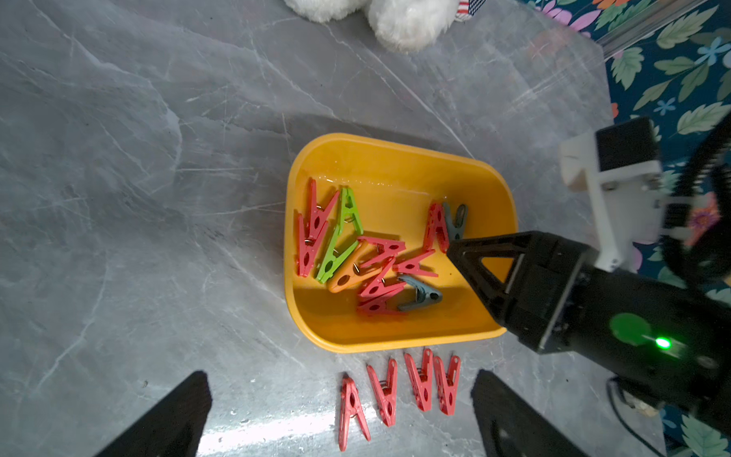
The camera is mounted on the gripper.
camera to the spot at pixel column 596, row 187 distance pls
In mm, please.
180 millimetres.
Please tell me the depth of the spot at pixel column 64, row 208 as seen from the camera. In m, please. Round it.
0.19 metres.
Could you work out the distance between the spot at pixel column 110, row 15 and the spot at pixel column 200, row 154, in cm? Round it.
13 centimetres.
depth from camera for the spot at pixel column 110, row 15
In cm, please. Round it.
22 centimetres.
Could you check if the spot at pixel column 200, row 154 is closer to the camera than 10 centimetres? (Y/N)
N.
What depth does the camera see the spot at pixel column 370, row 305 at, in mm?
273 millimetres.
